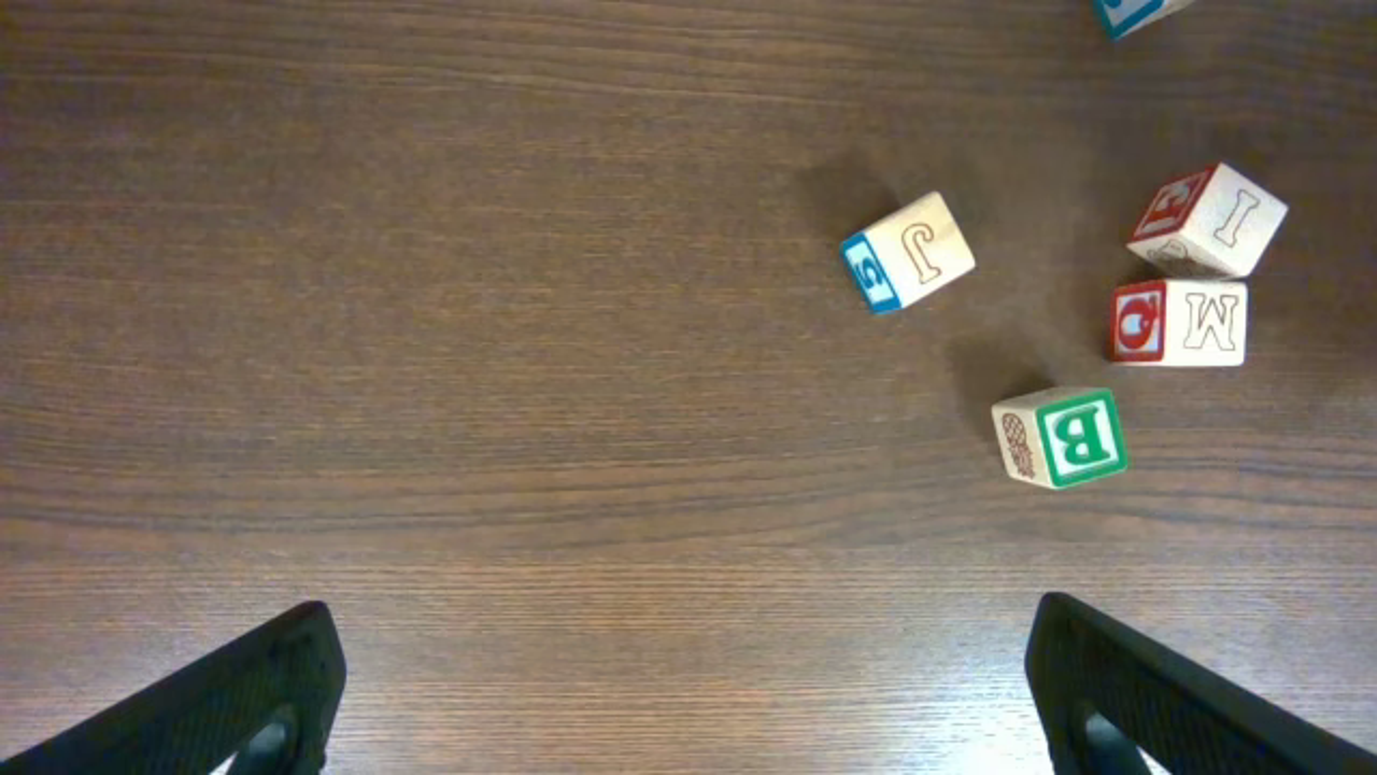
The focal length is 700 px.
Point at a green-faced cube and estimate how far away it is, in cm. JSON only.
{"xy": [1063, 451], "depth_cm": 24.4}
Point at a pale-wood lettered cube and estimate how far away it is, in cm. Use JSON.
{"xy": [906, 257], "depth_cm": 23.8}
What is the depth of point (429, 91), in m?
0.26
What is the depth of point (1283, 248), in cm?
28.0
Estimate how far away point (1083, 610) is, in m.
0.09
